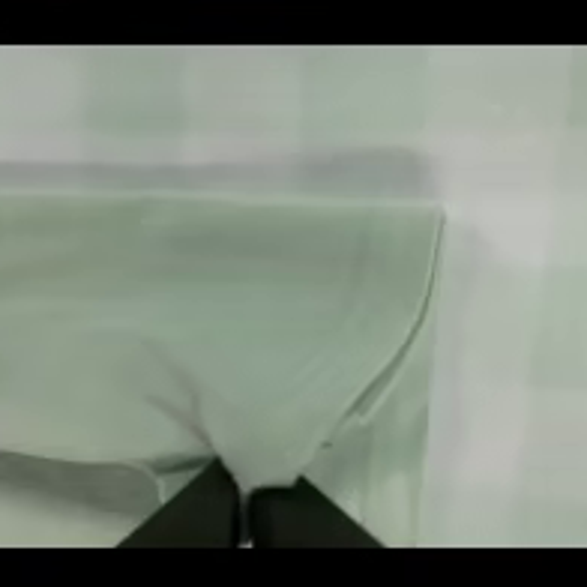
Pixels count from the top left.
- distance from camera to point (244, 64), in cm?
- Roughly 22.5cm from the viewpoint.
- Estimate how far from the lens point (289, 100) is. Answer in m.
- I'd say 0.226m.
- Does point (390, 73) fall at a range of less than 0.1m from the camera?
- no
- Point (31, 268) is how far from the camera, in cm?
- The depth is 24.6cm.
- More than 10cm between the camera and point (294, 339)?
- yes
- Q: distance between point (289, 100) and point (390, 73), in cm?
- ~3.3cm
